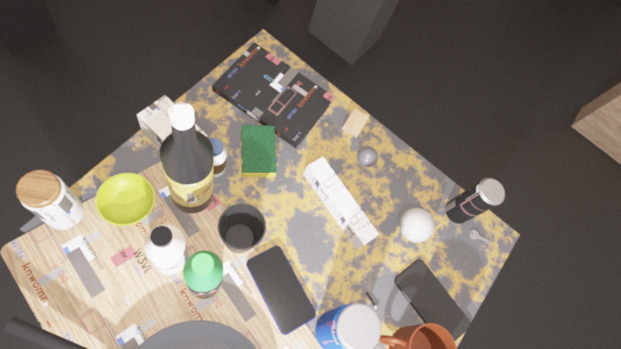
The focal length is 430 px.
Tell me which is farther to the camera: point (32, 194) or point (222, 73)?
point (222, 73)

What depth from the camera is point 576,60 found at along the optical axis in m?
2.21

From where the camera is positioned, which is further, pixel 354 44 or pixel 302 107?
pixel 354 44

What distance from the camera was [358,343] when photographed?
62.1 centimetres

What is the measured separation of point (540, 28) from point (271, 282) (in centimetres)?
216.2

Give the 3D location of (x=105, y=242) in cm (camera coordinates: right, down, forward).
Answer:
(-35.2, 11.6, 74.3)

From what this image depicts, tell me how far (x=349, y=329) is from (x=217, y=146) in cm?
36.8

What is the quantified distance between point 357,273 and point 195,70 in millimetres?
1234

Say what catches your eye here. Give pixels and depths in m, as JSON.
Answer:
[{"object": "bottle", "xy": [166, 248], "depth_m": 0.632}, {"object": "jar", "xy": [348, 327], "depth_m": 0.626}, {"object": "bowl", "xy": [125, 199], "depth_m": 0.772}, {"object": "can", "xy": [475, 201], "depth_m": 0.797}]

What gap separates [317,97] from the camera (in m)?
0.92

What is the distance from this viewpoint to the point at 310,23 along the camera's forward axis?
1951 mm

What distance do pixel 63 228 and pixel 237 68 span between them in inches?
17.57

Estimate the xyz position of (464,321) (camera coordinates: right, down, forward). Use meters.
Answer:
(0.289, 0.276, 0.814)

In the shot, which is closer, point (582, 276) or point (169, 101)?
point (169, 101)

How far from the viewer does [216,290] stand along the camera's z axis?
0.71m

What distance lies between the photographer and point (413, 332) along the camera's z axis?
70.5 centimetres

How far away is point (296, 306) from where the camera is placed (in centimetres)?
75.9

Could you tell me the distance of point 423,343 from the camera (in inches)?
30.97
